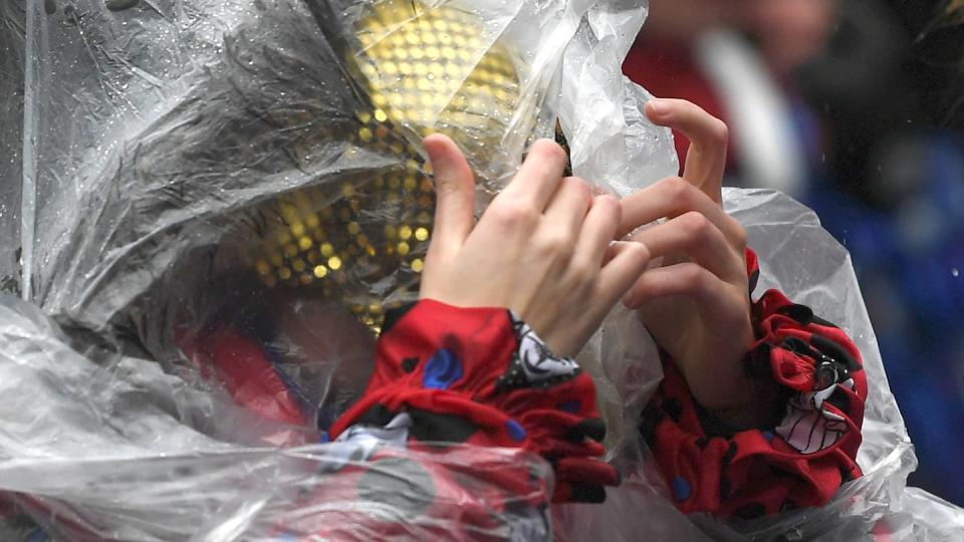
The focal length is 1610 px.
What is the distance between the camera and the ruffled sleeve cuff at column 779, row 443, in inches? 33.1 inches.
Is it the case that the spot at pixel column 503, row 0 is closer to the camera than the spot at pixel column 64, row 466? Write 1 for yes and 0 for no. 0
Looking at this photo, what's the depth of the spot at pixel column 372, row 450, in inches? 28.0 inches.
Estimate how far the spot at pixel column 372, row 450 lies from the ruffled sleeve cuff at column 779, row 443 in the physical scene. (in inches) 9.5 inches.
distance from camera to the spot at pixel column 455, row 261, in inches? 29.8 inches.
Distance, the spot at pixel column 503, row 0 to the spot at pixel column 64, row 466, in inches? 13.1 inches.
